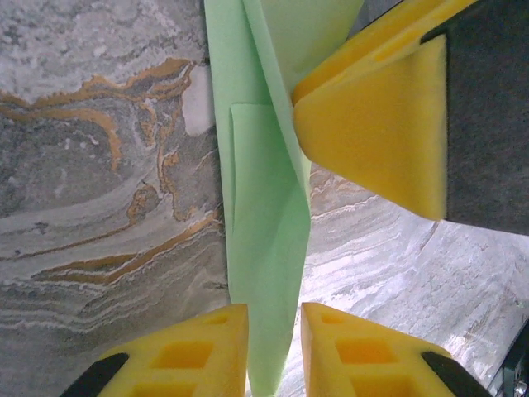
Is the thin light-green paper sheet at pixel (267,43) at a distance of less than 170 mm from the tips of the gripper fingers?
yes
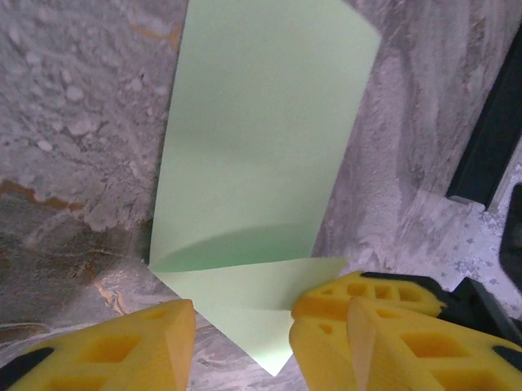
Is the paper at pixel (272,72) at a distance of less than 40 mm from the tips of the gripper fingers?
no
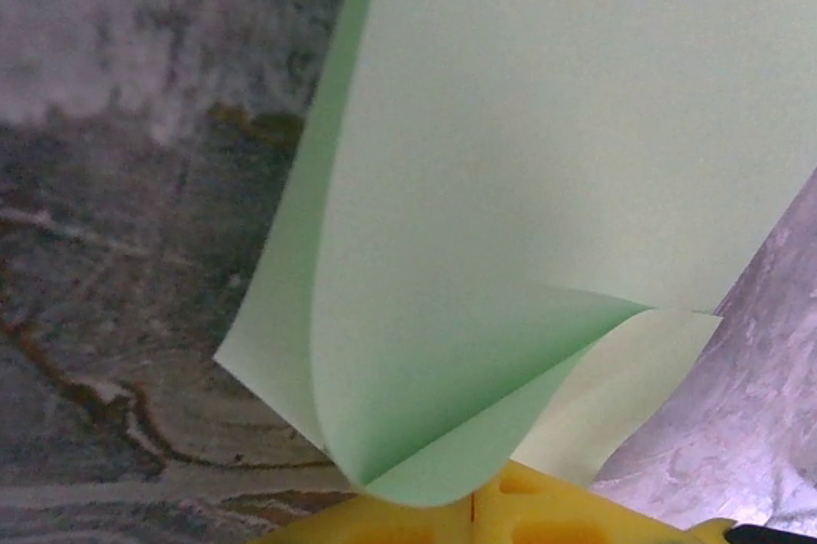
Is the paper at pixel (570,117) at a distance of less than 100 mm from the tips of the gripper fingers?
yes
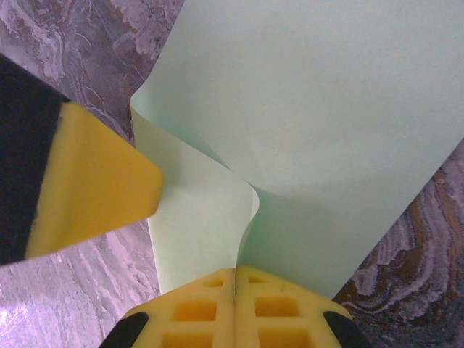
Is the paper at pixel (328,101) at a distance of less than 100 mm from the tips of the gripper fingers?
yes
